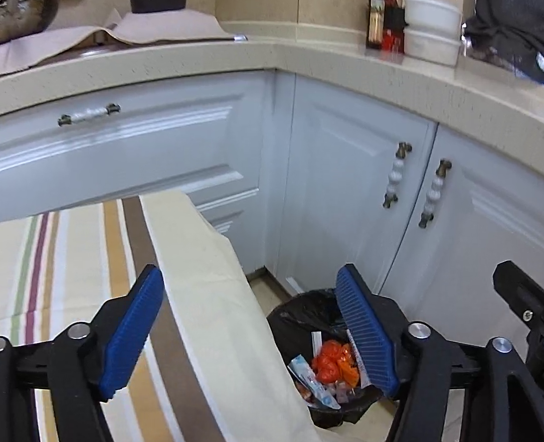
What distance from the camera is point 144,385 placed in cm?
22.2

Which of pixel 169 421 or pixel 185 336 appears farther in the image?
pixel 185 336

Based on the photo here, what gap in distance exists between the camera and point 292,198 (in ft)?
2.520

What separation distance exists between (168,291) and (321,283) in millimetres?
527

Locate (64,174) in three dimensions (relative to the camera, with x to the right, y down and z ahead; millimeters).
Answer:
(-394, -82, 484)

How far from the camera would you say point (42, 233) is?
0.360 m

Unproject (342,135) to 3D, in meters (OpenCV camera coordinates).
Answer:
(0.137, -0.161, 0.562)

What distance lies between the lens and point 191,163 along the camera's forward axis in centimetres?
65.3

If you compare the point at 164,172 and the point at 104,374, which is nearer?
the point at 104,374

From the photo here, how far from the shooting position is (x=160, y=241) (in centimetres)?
37.7

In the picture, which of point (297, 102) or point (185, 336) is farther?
point (297, 102)

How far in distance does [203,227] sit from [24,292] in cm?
25.5

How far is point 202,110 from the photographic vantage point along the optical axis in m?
0.598

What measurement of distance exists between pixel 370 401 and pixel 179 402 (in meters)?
0.360

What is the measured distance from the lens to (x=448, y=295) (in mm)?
463

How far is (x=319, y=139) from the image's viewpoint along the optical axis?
0.618 meters

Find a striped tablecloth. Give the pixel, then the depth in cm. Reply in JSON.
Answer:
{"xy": [0, 294], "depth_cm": 25.8}

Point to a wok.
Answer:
(5, 19)

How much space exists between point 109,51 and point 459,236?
2.162 ft
